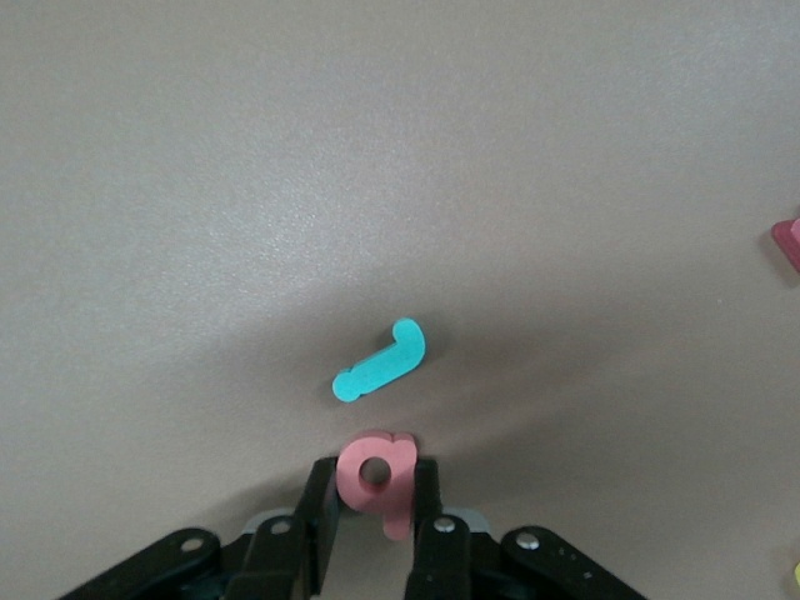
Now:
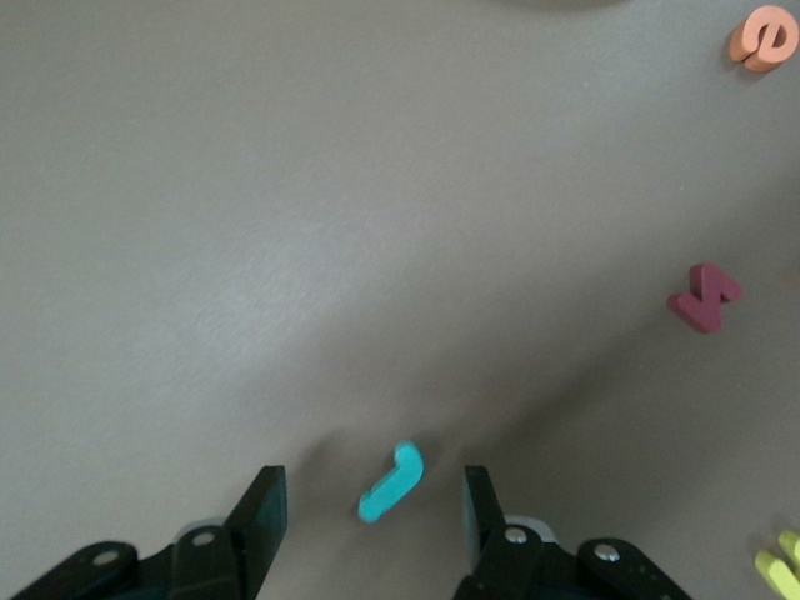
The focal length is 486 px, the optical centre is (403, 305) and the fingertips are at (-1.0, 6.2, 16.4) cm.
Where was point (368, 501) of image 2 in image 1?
[346, 379]
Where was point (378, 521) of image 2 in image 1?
[356, 401]
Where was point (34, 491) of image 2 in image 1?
out of view
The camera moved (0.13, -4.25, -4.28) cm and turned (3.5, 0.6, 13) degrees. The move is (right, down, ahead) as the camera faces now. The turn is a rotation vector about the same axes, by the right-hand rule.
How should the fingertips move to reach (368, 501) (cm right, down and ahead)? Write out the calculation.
Match in image 1: (346, 379)
Lens distortion: small
Without the rotation = (346, 379) rotated by (-3.5, -0.6, -13) degrees = (362, 421)
Disparity in y = 421 - 501 = -80 px
Pixels from centre = 421 - 305 = 116 px
Depth = (focal length * move down - pixels from centre * move ahead) / disparity = (486 * (-4.25) - 116 * (-4.28)) / (-80) = (-2065.5 - (-496.48)) / (-80) = -1569.02 / (-80) = 19.6 cm
Right of the camera = (x - centre x) * depth / focal length = (368 - 403) * 19.6 / 486 = -1.4 cm
Down from the camera = (y - centre y) * depth / focal length = (501 - 305) * 19.6 / 486 = 7.9 cm
Offset = (right, down, depth) - fingertips = (-1.4, 7.9, 19.6) - (-1.0, 6.2, 16.4) = (-0.4, 1.7, 3.2) cm
Would closing now pinch that exact spot? no
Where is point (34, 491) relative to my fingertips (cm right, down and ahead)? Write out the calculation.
Match in image 1: out of view, so can't triangulate
Depth by eye ≈ 18.6 cm
Right of the camera ≈ -14.3 cm
Down from the camera ≈ 7.2 cm
Offset = (right, down, depth) - fingertips = (-14.3, 7.2, 18.6) - (-1.0, 6.2, 16.4) = (-13.3, 1.0, 2.2) cm
Would closing now pinch that exact spot? no
